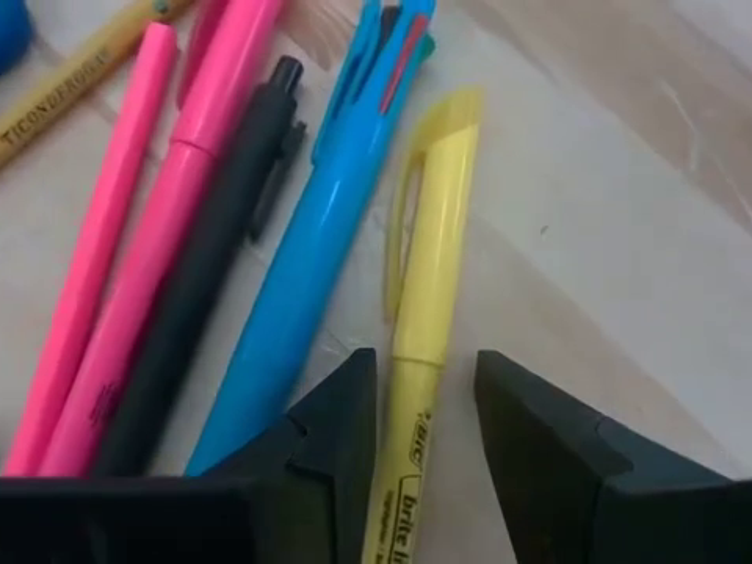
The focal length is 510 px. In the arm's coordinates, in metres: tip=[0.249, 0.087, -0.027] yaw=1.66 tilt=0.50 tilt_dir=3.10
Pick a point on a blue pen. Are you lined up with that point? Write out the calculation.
Blue pen: pixel (323, 220)
Spot straight below the gripper: (428, 372)
Offset right in the image ≈ -0.022 m
Offset up in the image ≈ 0.030 m
Image right, in the arm's axes = (cos(yaw), sin(yaw)) = (cos(1.66), sin(1.66)) = (-0.089, 0.996)
Image up, in the arm's axes = (-sin(yaw), cos(yaw)) = (-0.996, -0.089)
Move = offset right × image right + offset up × image up = -0.022 × (-0.089, 0.996) + 0.030 × (-0.996, -0.089) = (-0.028, -0.025) m
Target = tip + move = (0.249, 0.087) + (-0.028, -0.025) = (0.221, 0.062) m
Distance to move = √((-0.028)² + (-0.025)²) = 0.038 m
Lined up (within 0.02 m)? 0.038 ≥ 0.02, so no
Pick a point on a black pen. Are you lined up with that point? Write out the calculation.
Black pen: pixel (213, 235)
Spot straight below the gripper: (428, 372)
Offset right in the image ≈ -0.044 m
Offset up in the image ≈ 0.027 m
Image right, in the arm's axes = (cos(yaw), sin(yaw)) = (cos(1.66), sin(1.66)) = (-0.089, 0.996)
Image up, in the arm's axes = (-sin(yaw), cos(yaw)) = (-0.996, -0.089)
Move = offset right × image right + offset up × image up = -0.044 × (-0.089, 0.996) + 0.027 × (-0.996, -0.089) = (-0.023, -0.046) m
Target = tip + move = (0.249, 0.087) + (-0.023, -0.046) = (0.226, 0.041) m
Distance to move = √((-0.023)² + (-0.046)²) = 0.051 m
Lined up (within 0.02 m)? 0.051 ≥ 0.02, so no
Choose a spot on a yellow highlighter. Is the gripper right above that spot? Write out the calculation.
Yellow highlighter: pixel (425, 268)
Spot straight below the gripper: (428, 372)
Offset right in the image ≈ -0.002 m
Offset up in the image ≈ 0.021 m
Image right, in the arm's axes = (cos(yaw), sin(yaw)) = (cos(1.66), sin(1.66)) = (-0.089, 0.996)
Image up, in the arm's axes = (-sin(yaw), cos(yaw)) = (-0.996, -0.089)
Move = offset right × image right + offset up × image up = -0.002 × (-0.089, 0.996) + 0.021 × (-0.996, -0.089) = (-0.021, -0.004) m
Target = tip + move = (0.249, 0.087) + (-0.021, -0.004) = (0.228, 0.083) m
Distance to move = √((-0.021)² + (-0.004)²) = 0.021 m
Lined up (within 0.02 m)? 0.021 ≥ 0.02, so no
